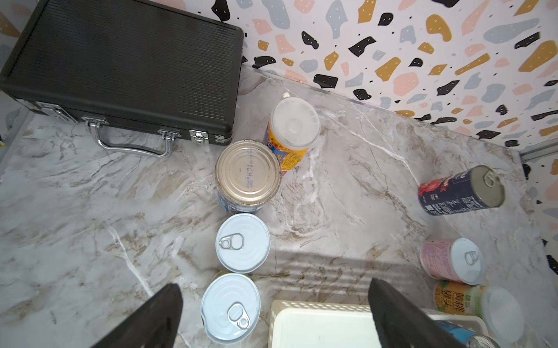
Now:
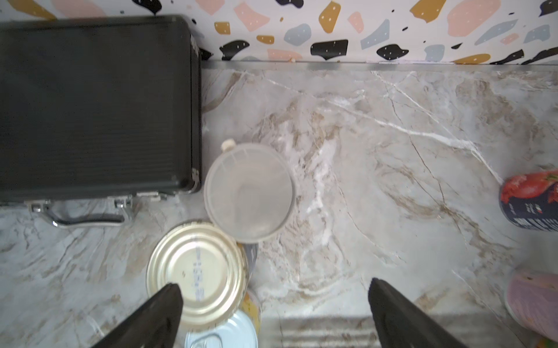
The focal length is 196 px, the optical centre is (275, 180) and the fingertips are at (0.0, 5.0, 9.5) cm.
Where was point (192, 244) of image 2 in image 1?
[248, 152]
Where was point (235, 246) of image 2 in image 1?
[275, 160]
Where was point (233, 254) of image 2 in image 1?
[273, 164]
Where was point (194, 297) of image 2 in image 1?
[245, 184]
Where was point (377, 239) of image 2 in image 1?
[347, 205]
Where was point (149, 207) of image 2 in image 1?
[183, 150]
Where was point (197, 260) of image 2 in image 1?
[250, 164]
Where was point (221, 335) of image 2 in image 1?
[243, 235]
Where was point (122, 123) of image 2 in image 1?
[189, 79]
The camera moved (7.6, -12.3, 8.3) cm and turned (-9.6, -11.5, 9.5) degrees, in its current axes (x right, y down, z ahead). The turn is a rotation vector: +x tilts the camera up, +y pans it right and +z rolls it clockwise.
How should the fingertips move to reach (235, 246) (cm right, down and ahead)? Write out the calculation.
Same point in image 1: (275, 160)
Lens distortion: small
Without the rotation = (275, 160) rotated by (9.6, 11.5, -9.5) degrees = (309, 122)
Shift in y = 122 − 246 = -124 px
Pixels from centre = 122 − 180 = -58 px
Depth = (focal length × move down − pixels from centre × move ahead) / shift = (196 × (-12.3) − (-58) × 8.3) / (-124) = (-2410.8 − (-481.4)) / (-124) = -1929.4 / (-124) = 15.6 cm
Right of the camera ≈ -3.2 cm
Down from the camera ≈ 4.9 cm
From the fingertips = (right, down, depth) − fingertips = (-3.2, 4.9, 15.6) − (0.0, 5.0, 9.5) = (-3.2, -0.1, 6.1) cm
Between the fingers? no
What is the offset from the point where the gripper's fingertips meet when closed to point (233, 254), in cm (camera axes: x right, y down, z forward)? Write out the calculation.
Same point in image 1: (273, 164)
Lens distortion: small
Without the rotation = (273, 164) rotated by (9.6, 11.5, -9.5) degrees = (308, 127)
Shift in y = 127 − 254 = -127 px
Pixels from centre = 127 − 180 = -53 px
Depth = (focal length × move down − pixels from centre × move ahead) / shift = (196 × (-12.3) − (-53) × 8.3) / (-127) = (-2410.8 − (-439.9)) / (-127) = -1970.9 / (-127) = 15.5 cm
Right of the camera ≈ -3.3 cm
Down from the camera ≈ 5.5 cm
From the fingertips = (right, down, depth) − fingertips = (-3.3, 5.5, 15.5) − (0.0, 5.0, 9.5) = (-3.3, 0.5, 6.0) cm
Between the fingers? no
